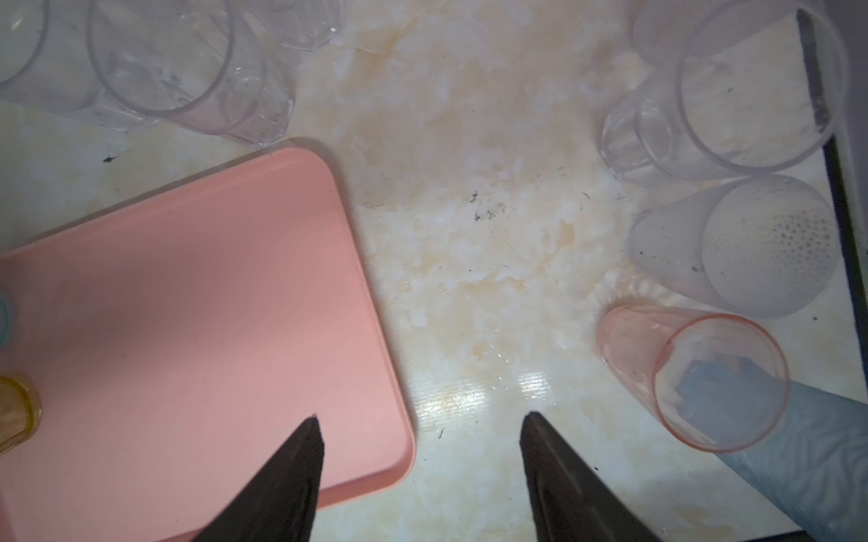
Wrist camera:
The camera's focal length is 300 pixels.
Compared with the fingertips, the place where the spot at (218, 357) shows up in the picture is higher.
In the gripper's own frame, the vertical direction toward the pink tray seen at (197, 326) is down.
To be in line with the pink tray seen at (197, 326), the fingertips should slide 190 mm left.
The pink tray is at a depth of 260 mm.
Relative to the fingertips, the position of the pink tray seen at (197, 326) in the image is higher.
